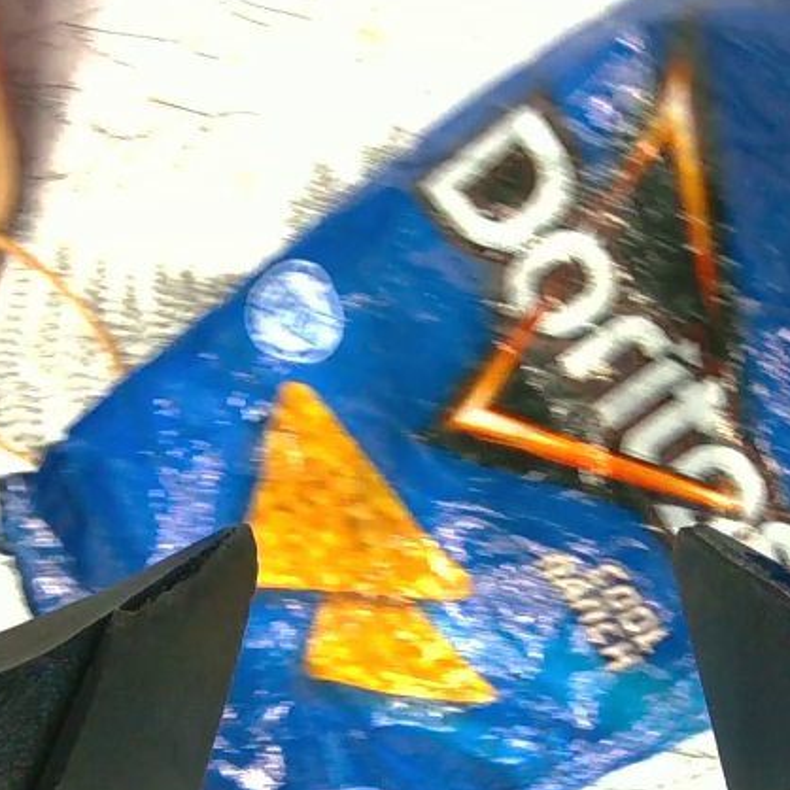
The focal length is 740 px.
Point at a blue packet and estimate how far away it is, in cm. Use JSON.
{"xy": [702, 274], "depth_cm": 16.8}
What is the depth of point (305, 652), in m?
0.22
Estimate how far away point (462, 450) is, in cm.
19.2
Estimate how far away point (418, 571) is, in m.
0.20
